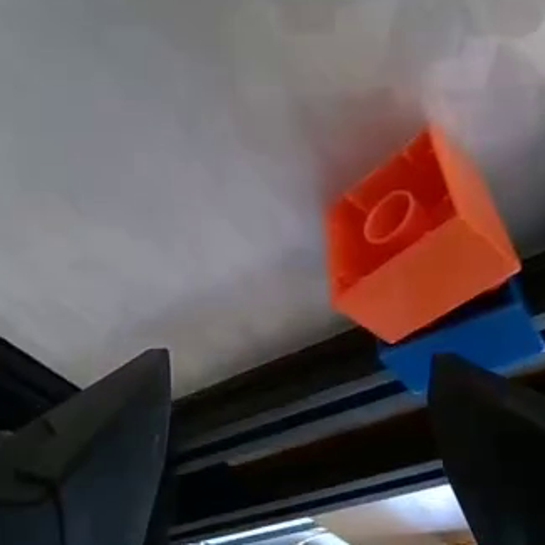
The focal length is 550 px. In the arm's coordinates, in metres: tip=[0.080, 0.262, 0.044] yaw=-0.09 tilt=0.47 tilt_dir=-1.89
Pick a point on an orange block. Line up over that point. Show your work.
Orange block: at (420, 245)
Spot straight below the gripper: (317, 224)
Gap right in the image ≈ 0.019 m
Gap up in the image ≈ 0.019 m (as if seen from straight overhead; perspective puts the point's pixel below the landing spot)
Image right, in the arm's axes = (cos(yaw), sin(yaw)) = (cos(-0.09), sin(-0.09)) = (0.996, -0.090)
Image up, in the arm's axes = (-sin(yaw), cos(yaw)) = (0.090, 0.996)
Move = gap right × image right + gap up × image up = 0.019 × (0.996, -0.090) + 0.019 × (0.090, 0.996) = (0.021, 0.017) m
Target = tip + move = (0.080, 0.262) + (0.021, 0.017) = (0.101, 0.279) m
Length of the move = √(0.021² + 0.017²) = 0.027 m
Already lined up (within 0.02 m)? 0.027 ≥ 0.02, so no
